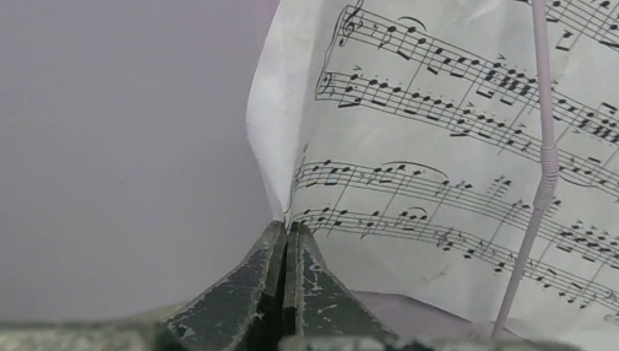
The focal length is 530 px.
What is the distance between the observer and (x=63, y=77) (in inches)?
19.10

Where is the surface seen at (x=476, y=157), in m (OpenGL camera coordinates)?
(0.062, 0.007, -0.196)

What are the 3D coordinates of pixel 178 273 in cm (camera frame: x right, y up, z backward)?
(-16.9, -12.6, -68.6)

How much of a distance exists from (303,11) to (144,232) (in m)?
0.530

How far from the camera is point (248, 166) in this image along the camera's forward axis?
0.618 meters

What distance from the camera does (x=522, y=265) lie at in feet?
0.713

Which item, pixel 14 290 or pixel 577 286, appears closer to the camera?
pixel 577 286

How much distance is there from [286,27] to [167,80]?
399 millimetres

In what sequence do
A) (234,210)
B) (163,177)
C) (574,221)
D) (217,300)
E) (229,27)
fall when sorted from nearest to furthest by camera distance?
1. (217,300)
2. (574,221)
3. (229,27)
4. (163,177)
5. (234,210)

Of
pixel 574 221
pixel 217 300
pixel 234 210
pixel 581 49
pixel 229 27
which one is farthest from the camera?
pixel 234 210

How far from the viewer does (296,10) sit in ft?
0.485

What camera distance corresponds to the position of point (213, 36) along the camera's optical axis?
51.0cm

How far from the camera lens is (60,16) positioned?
453 millimetres

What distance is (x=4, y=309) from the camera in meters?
0.625

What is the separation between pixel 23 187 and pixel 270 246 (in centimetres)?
50.7

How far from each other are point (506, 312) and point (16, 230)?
527mm

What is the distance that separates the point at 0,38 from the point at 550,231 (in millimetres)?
451

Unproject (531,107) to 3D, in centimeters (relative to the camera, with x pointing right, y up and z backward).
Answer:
(8.1, 2.5, -19.2)

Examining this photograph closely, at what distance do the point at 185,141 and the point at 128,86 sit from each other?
0.287 ft

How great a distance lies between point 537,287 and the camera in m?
0.220

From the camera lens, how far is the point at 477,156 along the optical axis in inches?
7.71

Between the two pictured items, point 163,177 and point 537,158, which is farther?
point 163,177

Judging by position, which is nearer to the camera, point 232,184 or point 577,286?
point 577,286
